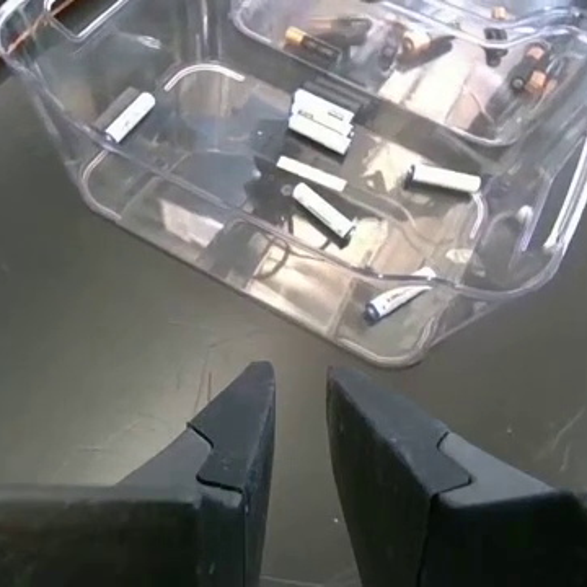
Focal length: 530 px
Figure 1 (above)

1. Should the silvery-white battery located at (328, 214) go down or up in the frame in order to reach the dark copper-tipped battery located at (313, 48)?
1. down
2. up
2.
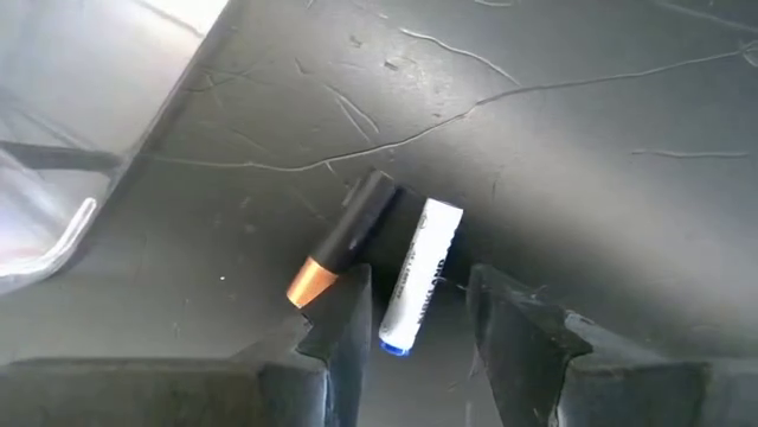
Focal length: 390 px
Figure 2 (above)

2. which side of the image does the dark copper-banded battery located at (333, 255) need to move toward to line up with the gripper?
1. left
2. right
2.
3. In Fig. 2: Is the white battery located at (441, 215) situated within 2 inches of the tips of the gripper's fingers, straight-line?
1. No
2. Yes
2.
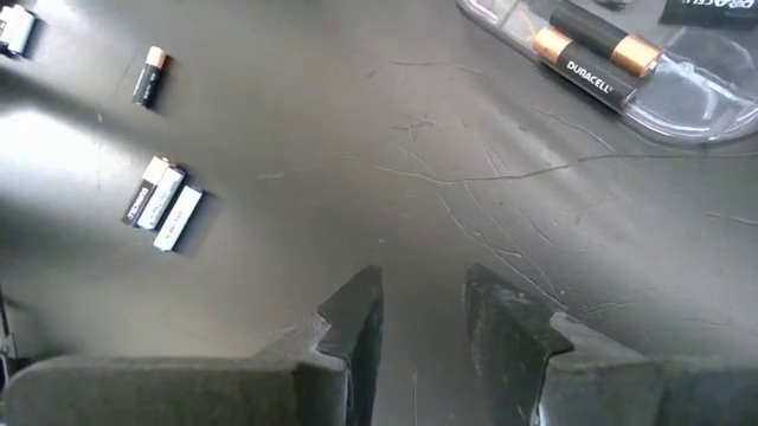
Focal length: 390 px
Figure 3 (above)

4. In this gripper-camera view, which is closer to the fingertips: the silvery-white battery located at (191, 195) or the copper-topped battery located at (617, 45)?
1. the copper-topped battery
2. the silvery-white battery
1.
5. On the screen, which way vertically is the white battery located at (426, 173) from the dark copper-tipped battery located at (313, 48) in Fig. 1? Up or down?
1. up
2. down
2.
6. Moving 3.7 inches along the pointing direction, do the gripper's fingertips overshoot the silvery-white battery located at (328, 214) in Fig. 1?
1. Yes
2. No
2.
